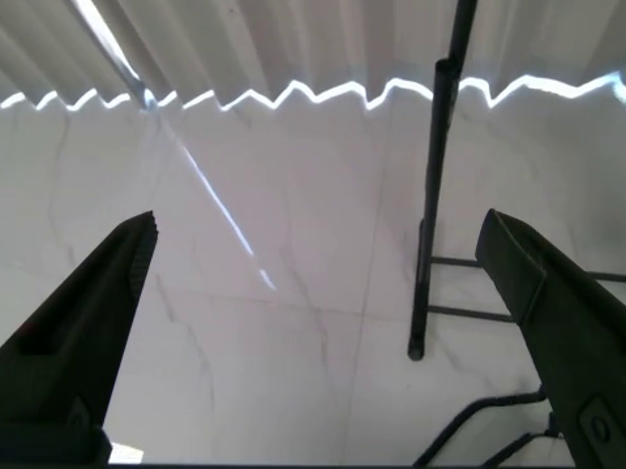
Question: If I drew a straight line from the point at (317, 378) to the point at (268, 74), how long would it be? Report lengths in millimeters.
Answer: 982 millimeters.

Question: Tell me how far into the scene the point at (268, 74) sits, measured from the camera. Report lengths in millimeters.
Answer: 1422 millimeters.

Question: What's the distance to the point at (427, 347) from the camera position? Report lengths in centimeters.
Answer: 108.4 centimeters.

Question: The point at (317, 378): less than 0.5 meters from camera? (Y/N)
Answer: N.

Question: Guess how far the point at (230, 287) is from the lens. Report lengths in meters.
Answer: 1.229 meters.

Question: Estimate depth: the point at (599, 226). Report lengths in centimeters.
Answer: 115.1 centimeters.

